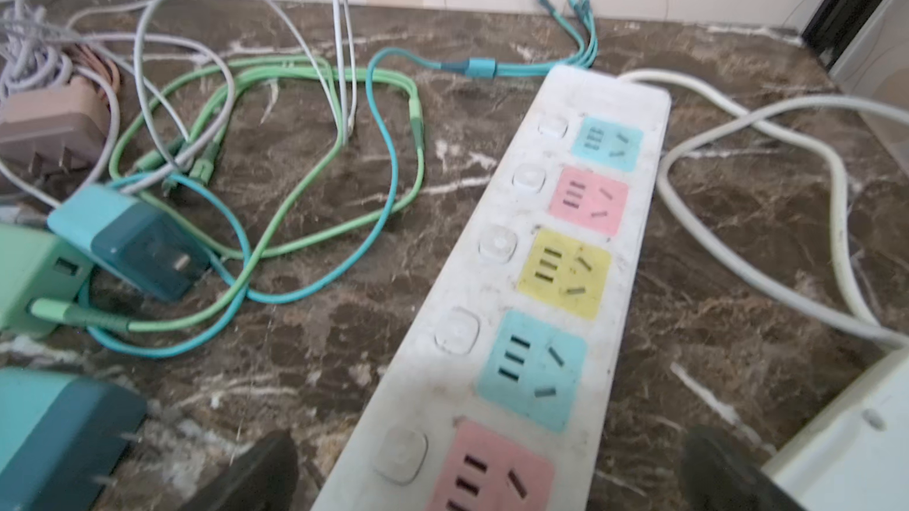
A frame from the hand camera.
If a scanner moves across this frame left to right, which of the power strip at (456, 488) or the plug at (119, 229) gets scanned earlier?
the plug
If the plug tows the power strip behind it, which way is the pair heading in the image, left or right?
left
